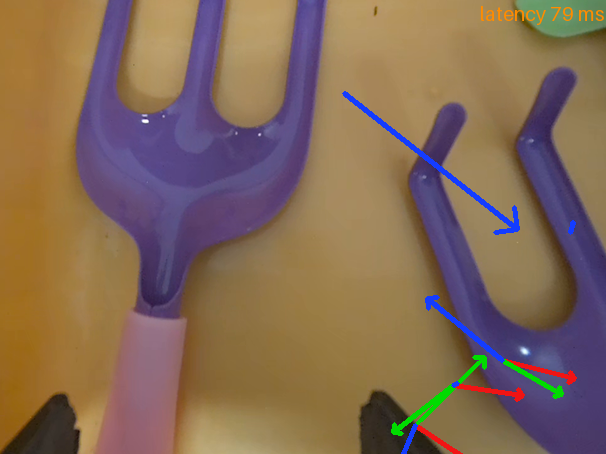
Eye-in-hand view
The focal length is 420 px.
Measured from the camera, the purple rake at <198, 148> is 11.4 cm away.
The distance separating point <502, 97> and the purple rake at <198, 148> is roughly 8.8 cm.
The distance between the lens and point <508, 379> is 11.9 cm.
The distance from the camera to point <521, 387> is 11.9 cm.
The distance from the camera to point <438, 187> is 12.3 cm.
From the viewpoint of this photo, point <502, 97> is 13.0 cm away.
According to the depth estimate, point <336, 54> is 12.7 cm from the camera.
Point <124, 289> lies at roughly 11.7 cm from the camera.
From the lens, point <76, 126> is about 10.9 cm away.
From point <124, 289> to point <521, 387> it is 10.5 cm.
